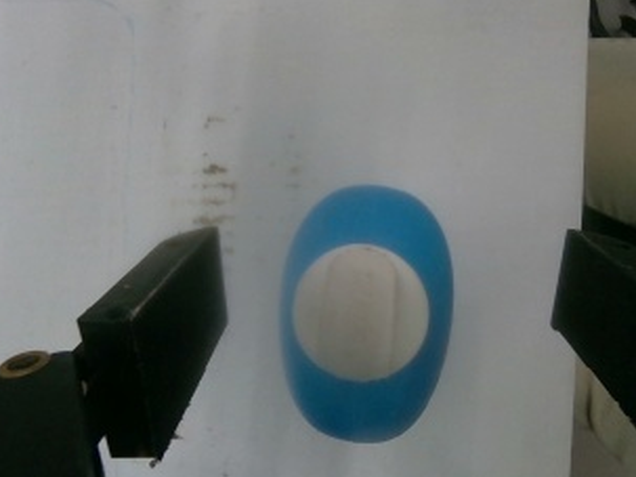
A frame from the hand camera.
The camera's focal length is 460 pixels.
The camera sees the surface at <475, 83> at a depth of 286 mm.
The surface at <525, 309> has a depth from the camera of 279 mm.
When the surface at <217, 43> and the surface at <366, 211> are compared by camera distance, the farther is the surface at <217, 43>.
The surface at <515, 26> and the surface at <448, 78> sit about 54 mm from each other.
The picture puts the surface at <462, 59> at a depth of 287 mm.
